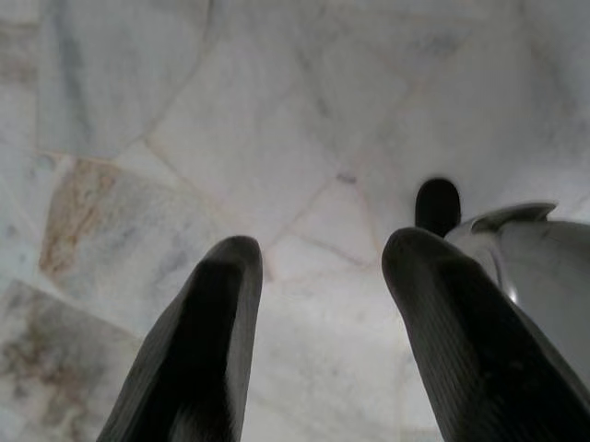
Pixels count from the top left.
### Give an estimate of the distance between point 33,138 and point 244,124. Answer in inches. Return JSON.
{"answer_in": 19.0}

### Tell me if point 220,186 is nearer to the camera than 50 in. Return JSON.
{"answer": true}

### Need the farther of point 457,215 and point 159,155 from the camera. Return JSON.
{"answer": "point 159,155"}

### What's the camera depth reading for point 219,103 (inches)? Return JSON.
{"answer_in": 27.2}

